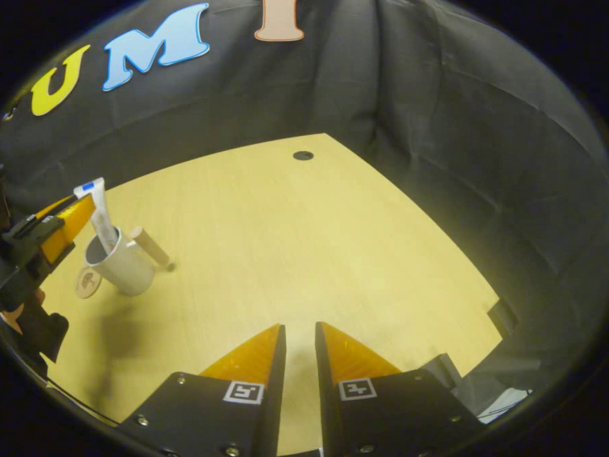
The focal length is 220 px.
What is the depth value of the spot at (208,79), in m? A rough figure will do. The depth is 0.43 meters.
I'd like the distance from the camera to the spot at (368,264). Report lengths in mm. 317 millimeters, roughly.
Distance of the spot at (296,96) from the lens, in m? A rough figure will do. 0.57 meters or so.
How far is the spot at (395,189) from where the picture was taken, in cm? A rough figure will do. Approximately 45 centimeters.
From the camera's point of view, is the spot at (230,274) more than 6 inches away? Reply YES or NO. YES
